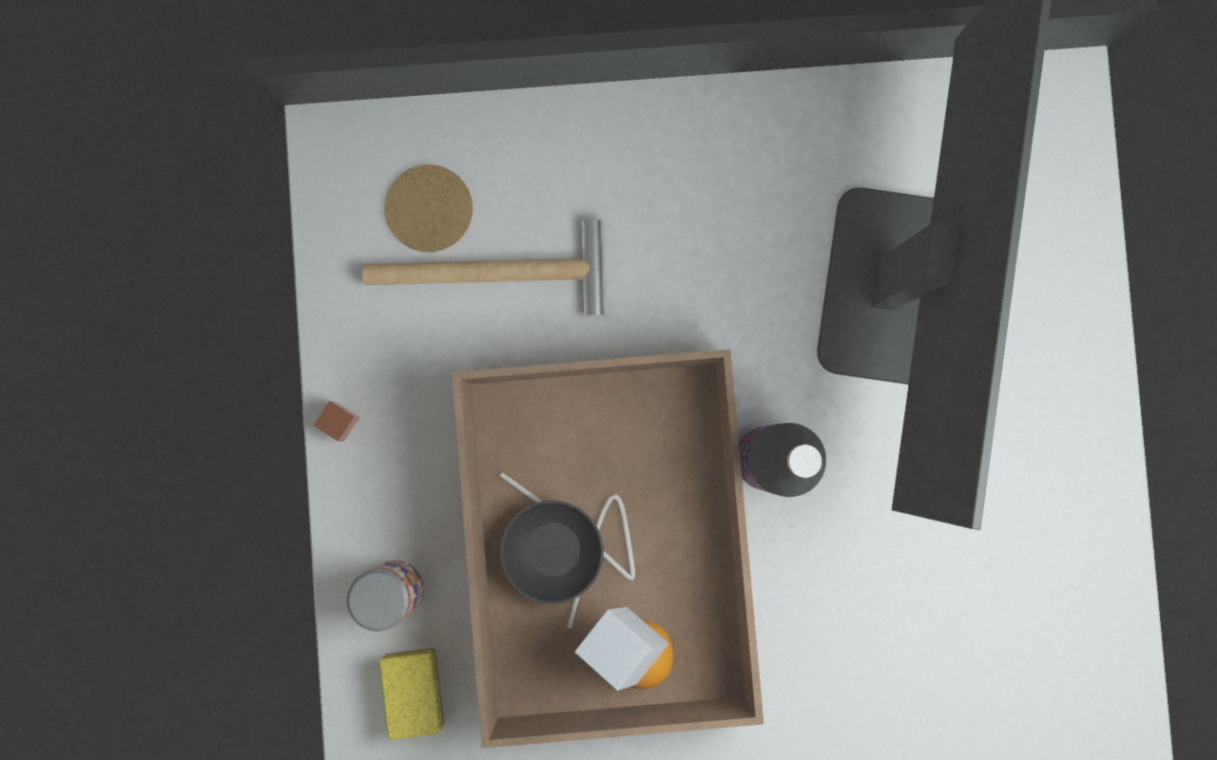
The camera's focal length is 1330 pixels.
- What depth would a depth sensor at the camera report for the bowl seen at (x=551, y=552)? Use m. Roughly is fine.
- 1.5m
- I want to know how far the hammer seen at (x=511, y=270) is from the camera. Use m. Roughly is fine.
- 1.5m
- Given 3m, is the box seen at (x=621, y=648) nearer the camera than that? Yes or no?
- Yes
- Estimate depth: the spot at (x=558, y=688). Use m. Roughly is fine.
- 1.5m
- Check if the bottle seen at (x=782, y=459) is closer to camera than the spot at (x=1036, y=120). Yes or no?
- Yes
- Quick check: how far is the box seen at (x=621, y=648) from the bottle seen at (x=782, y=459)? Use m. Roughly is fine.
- 0.3m
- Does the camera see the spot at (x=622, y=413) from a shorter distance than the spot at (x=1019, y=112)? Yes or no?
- No
